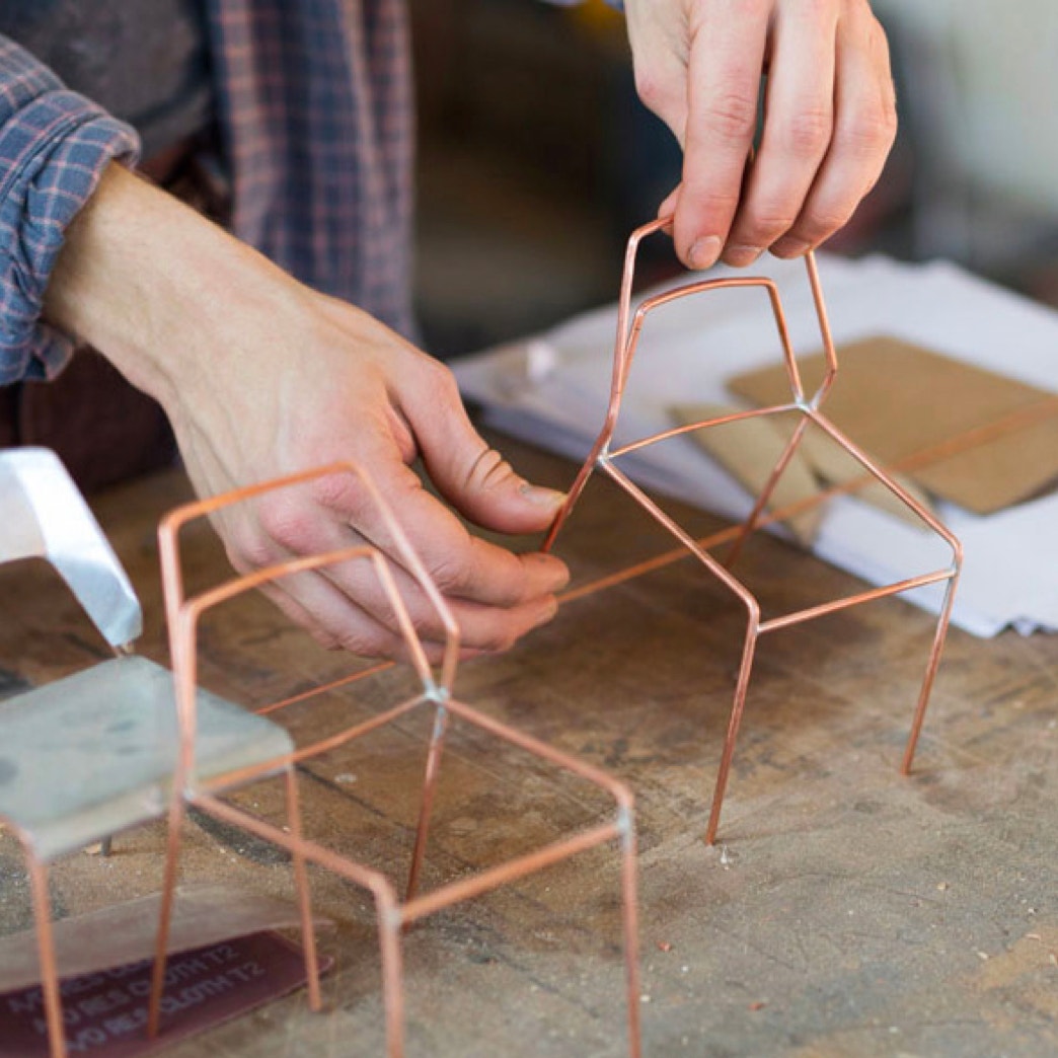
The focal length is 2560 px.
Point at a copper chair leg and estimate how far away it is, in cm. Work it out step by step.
Position in the image: (304, 891)
Opposite edges: (289, 764), (316, 1009)
Span in the image = sqrt((316 - 289)^2 + (1009 - 764)^2) = 246 px
True span: about 7.1 cm
Distance from the camera = focal length * true span / span in the image = 2560 * 7.1 / 246 = 73.9 cm
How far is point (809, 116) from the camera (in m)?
0.839
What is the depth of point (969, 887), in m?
0.812
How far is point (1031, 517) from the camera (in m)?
1.052
